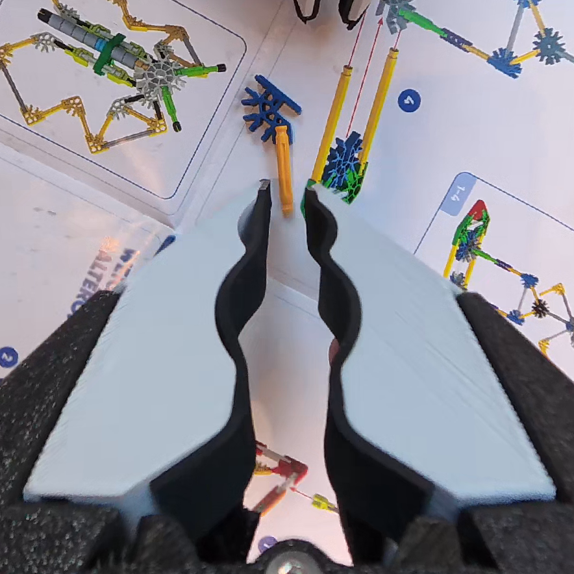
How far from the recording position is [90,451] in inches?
2.79

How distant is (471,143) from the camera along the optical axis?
16.0 centimetres

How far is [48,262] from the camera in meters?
0.17

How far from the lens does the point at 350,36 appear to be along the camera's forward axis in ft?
0.50

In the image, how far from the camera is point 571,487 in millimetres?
67

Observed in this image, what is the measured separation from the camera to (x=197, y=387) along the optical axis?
0.08 m

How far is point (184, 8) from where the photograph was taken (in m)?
0.15

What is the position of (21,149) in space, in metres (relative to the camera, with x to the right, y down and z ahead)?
(-0.081, -0.043, 0.159)

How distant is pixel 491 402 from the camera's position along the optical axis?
0.252 feet

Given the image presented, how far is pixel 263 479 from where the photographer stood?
0.586 ft
